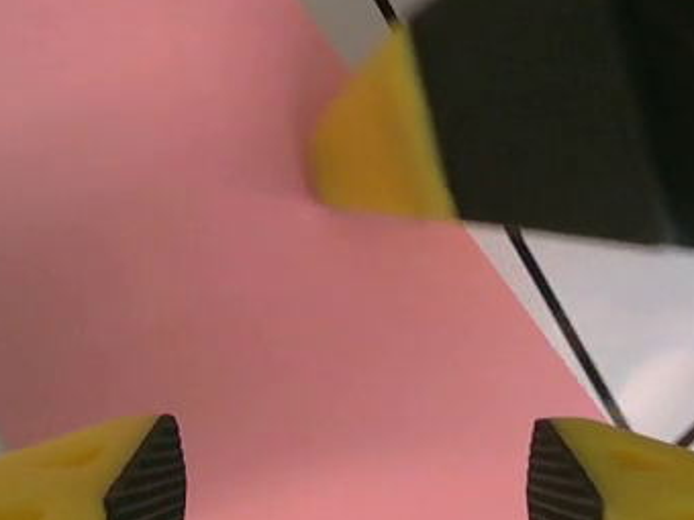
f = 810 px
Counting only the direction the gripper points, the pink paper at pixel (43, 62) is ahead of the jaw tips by 0.098 m.
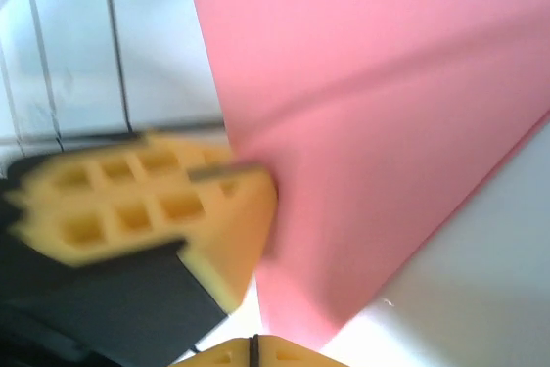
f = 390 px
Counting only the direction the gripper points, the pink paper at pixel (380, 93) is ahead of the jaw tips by 0.025 m.
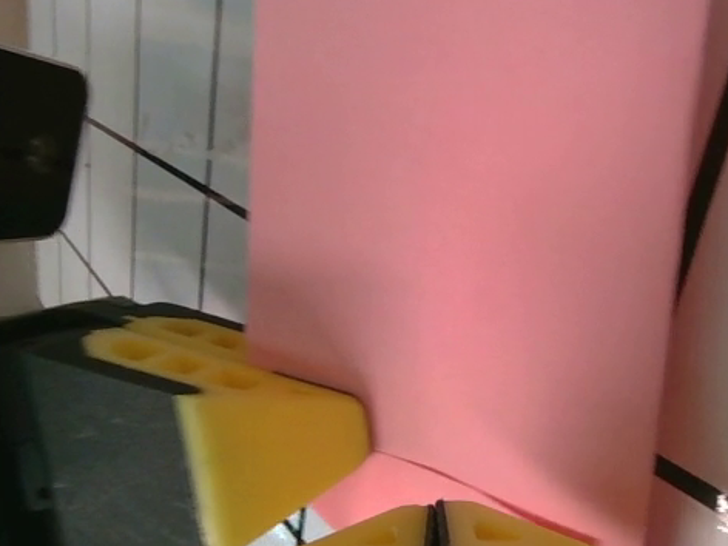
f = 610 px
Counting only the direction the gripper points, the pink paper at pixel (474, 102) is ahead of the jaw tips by 0.056 m.
